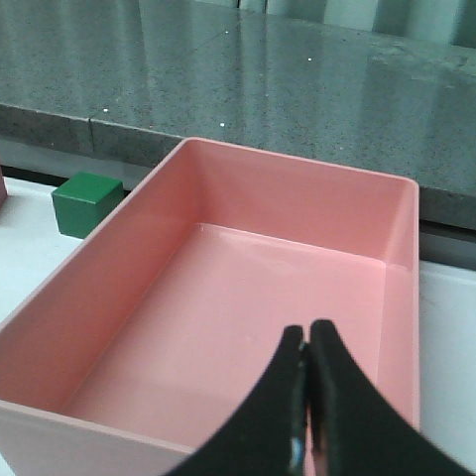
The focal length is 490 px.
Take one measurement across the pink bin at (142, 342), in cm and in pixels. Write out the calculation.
Actual size ≈ 25.4 cm
Edge pixels: (19, 307), (416, 307)
Size in pixels = 416 − 19 = 397 px
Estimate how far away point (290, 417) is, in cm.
7.5
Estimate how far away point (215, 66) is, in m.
0.71
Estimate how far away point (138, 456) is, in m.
0.24
